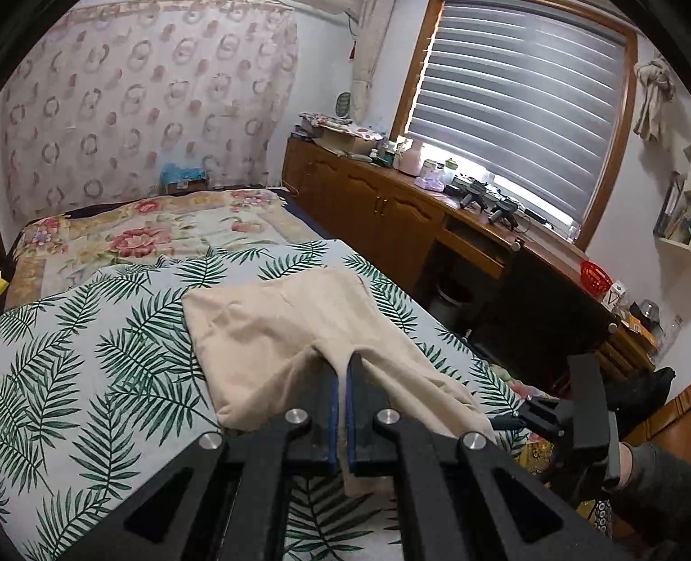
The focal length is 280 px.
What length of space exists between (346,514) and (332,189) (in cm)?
186.2

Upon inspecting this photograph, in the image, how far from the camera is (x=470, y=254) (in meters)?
1.222

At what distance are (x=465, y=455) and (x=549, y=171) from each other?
171.2cm

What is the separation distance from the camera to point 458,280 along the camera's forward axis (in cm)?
158.9

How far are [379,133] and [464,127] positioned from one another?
64.1 centimetres

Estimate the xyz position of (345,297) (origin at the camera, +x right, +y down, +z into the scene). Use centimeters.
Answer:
(0.0, 2.2, 35.4)

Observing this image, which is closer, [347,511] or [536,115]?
[347,511]

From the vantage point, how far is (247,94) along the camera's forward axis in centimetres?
160.1

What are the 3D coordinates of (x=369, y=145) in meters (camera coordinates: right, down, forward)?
(0.161, -0.922, 1.727)

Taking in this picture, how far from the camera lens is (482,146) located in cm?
143.6

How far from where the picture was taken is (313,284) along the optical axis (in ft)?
1.158

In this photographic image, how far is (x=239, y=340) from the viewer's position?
0.886 feet

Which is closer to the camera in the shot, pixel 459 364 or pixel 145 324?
pixel 145 324

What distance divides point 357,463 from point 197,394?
22.6 centimetres

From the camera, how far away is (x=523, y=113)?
1151 millimetres

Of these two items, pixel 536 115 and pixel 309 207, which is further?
pixel 309 207

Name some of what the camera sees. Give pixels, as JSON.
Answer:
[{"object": "palm-print bedspread", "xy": [98, 386]}]

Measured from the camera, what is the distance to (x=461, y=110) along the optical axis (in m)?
1.452
